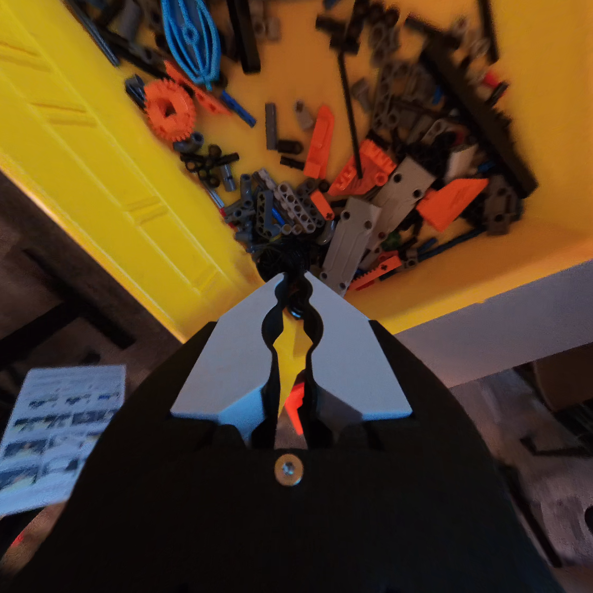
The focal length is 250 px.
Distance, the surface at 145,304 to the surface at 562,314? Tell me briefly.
Close to 0.312 meters.
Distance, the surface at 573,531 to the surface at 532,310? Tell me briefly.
Close to 2.559 meters.
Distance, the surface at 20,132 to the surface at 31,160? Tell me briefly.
Close to 0.011 meters.
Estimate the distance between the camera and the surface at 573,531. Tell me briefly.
1.589 meters or so.
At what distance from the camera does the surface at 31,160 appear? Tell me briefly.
Looks like 0.091 meters.
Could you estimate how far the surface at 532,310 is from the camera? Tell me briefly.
About 0.213 meters.
